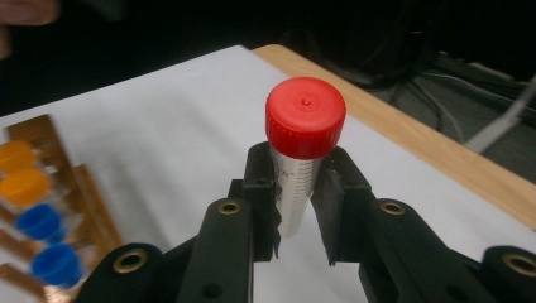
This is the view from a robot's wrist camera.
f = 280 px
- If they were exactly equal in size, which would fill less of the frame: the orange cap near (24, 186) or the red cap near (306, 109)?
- the orange cap
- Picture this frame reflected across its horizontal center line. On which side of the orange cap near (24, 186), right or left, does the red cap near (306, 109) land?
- right
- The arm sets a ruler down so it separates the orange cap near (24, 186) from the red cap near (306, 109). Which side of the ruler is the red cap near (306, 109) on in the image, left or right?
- right
